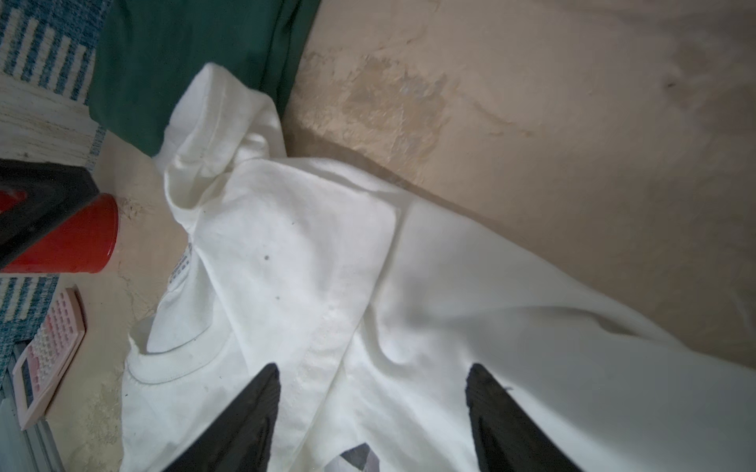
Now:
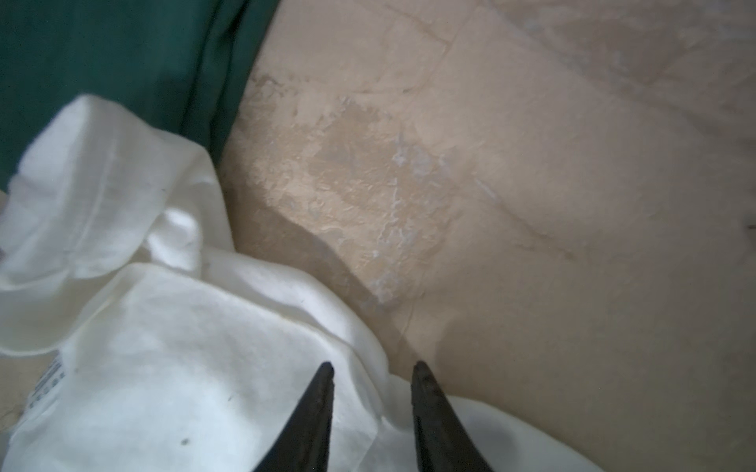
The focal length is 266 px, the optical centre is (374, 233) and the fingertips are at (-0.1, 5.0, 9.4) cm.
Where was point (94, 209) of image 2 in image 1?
[216, 124]
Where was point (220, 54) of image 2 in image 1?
[283, 39]
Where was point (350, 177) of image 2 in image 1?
[371, 109]
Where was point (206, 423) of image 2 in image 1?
[278, 243]
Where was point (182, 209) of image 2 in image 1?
[258, 133]
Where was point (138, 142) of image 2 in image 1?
[236, 89]
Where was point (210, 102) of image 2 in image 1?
[277, 72]
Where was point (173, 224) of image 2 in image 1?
[253, 140]
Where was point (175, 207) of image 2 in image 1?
[254, 133]
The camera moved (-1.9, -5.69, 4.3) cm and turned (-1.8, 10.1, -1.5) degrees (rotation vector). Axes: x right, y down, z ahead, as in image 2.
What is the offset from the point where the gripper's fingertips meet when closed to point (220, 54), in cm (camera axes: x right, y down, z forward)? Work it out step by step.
Match in image 1: (283, 39)
Lens distortion: small, but non-square pixels can throw off triangulation
Estimated depth ≈ 13.2 cm
Right of the camera ≈ -7.7 cm
Down from the camera ≈ -8.4 cm
From the fingertips = (right, down, depth) - fingertips = (-7.7, -8.4, 13.2) - (-0.1, 5.0, 9.4) = (-7.6, -13.4, 3.8) cm
If I closed now, would that point be between the fingertips? no
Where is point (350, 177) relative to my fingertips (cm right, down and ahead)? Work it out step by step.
Match in image 1: (371, 109)
Lens distortion: small, but non-square pixels can throw off triangulation
Estimated depth ≈ 12.5 cm
Right of the camera = (x - centre x) × depth / focal length = (350 - 374) × 12.5 / 266 = -1.1 cm
Down from the camera = (y - centre y) × depth / focal length = (177 - 233) × 12.5 / 266 = -2.6 cm
From the fingertips = (right, down, depth) - fingertips = (-1.1, -2.6, 12.5) - (-0.1, 5.0, 9.4) = (-1.0, -7.6, 3.1) cm
If I closed now, would that point be between the fingertips? no
